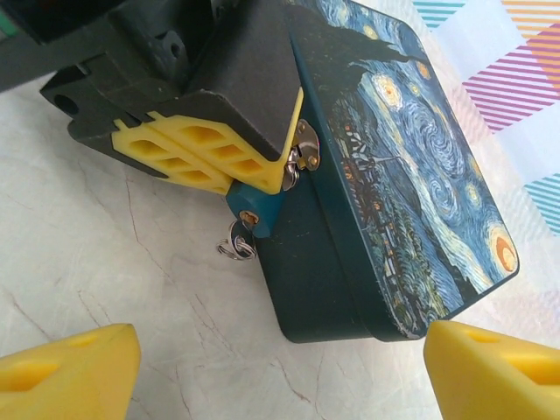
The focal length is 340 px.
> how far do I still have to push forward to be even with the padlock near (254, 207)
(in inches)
I'd say 2 in.
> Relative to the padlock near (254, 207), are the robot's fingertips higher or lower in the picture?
The robot's fingertips are lower in the picture.
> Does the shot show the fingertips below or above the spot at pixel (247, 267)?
In the shot, the fingertips are below the spot at pixel (247, 267).
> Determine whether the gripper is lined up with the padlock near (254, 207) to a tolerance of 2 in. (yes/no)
Yes.
